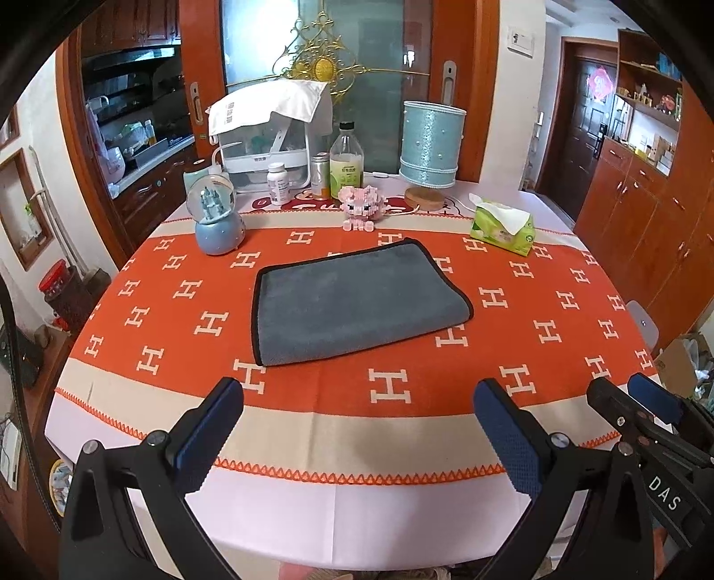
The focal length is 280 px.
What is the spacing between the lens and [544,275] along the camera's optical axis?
0.452 metres

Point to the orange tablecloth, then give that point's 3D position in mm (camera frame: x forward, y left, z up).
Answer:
(512, 338), at (353, -231, -54)

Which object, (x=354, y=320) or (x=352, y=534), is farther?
(x=354, y=320)

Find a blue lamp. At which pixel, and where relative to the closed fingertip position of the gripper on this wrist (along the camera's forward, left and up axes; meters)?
(430, 147), offset (0.355, -0.155, 0.352)

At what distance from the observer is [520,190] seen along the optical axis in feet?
2.479

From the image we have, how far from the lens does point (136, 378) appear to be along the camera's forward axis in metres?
0.297

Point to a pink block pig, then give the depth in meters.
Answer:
(359,209), 0.503 meters

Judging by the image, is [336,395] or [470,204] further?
[470,204]

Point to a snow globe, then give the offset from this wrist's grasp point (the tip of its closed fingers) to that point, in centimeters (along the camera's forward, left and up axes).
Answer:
[216,219], offset (31.0, 25.3, 18.6)

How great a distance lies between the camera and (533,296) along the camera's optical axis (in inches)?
16.19

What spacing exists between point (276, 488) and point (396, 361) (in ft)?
0.682

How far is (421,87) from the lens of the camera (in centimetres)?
59.5

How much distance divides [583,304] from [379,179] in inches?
24.22

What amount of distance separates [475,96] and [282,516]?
974mm

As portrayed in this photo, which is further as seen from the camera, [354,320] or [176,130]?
[176,130]

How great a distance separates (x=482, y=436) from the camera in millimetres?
262

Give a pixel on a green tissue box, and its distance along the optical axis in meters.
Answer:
(501, 227), 0.467 meters

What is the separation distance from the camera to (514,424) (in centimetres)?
7.5

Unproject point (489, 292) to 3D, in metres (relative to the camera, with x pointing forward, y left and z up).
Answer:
(0.419, -0.223, 0.017)

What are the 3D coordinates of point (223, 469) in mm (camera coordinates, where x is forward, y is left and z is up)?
(234, 143, -182)

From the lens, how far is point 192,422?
0.248ft

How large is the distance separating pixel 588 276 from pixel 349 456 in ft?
2.006
